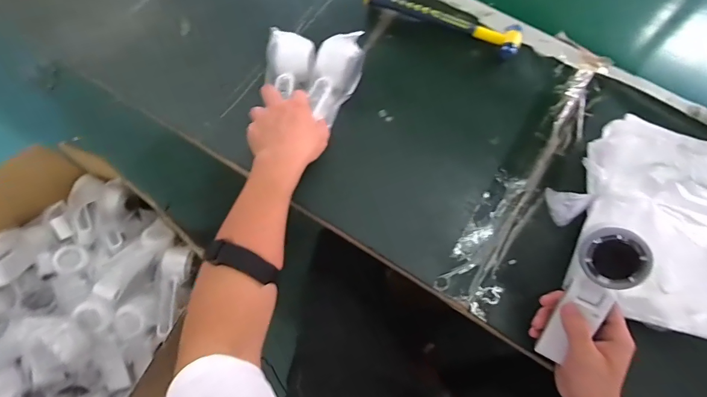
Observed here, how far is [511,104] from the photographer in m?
0.582

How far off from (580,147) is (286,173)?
1.332ft

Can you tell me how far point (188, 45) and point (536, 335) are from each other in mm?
670

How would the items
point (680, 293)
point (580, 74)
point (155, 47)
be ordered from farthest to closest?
point (155, 47) > point (580, 74) > point (680, 293)

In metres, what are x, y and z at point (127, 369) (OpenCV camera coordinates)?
(-0.383, 0.291, 0.665)

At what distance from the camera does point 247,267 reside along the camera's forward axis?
37.5 cm

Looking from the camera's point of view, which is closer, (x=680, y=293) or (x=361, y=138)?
(x=680, y=293)

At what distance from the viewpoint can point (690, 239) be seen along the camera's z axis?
1.471 feet

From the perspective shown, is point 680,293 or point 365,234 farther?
point 365,234

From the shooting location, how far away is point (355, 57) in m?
0.521

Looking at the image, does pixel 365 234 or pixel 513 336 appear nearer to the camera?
pixel 513 336

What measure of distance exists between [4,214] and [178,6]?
2.090 feet

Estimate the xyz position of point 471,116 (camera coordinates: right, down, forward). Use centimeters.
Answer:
(18.7, -13.0, 61.7)

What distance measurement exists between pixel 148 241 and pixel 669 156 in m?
0.819

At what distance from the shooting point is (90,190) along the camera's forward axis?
772 mm

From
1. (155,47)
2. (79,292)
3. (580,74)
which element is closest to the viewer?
(580,74)

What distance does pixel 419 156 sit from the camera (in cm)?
69.0

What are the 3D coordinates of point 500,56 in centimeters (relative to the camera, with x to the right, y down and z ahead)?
(22.1, -21.3, 58.6)

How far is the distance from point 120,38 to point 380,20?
0.408 metres

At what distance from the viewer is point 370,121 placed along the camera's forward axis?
27.71 inches

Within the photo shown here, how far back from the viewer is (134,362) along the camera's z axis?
66.7 cm

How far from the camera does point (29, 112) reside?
1.633m
